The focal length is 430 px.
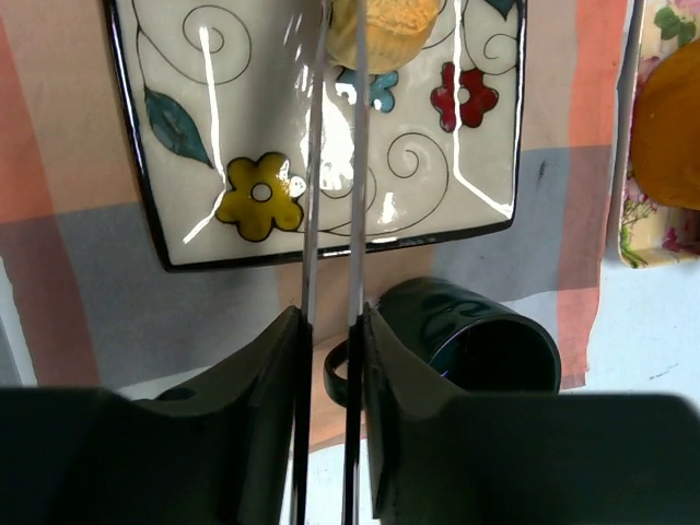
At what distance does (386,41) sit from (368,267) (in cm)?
12.7

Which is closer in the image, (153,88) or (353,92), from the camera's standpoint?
(153,88)

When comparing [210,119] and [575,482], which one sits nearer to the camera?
[575,482]

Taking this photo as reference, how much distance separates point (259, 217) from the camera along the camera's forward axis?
23.2cm

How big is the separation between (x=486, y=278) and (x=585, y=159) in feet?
0.350

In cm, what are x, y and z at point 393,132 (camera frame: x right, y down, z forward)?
(2.4, -7.8, 24.5)

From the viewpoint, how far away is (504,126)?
25.5 centimetres

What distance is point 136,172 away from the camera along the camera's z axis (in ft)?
0.686

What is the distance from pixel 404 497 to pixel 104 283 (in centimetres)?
21.6

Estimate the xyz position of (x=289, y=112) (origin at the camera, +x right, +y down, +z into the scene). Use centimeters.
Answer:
(-3.2, -8.3, 22.7)

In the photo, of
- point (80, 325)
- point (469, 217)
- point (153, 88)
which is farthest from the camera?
point (469, 217)

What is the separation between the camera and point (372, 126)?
24.0 cm

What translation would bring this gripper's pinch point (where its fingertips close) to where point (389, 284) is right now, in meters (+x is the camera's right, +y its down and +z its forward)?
(0.032, -0.006, 0.127)

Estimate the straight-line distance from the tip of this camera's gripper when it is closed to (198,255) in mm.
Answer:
108

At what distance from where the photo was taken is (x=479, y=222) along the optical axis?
0.870 feet

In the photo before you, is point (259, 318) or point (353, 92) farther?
point (259, 318)

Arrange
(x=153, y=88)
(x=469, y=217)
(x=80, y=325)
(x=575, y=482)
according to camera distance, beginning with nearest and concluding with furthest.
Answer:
(x=575, y=482)
(x=153, y=88)
(x=80, y=325)
(x=469, y=217)

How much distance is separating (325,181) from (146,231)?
9.9cm

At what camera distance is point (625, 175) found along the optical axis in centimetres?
30.1

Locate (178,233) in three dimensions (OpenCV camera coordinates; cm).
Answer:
(-8.9, -1.8, 22.0)

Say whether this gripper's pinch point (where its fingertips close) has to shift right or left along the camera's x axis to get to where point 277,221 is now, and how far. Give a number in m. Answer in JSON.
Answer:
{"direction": "left", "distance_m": 0.034}

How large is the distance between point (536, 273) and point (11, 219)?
0.316 m

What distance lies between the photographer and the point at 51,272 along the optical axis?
0.716 feet

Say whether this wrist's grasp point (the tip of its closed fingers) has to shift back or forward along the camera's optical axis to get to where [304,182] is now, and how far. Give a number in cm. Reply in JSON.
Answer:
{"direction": "forward", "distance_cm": 8.6}

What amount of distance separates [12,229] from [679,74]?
0.400m

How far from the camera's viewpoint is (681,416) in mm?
34

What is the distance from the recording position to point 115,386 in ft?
0.796
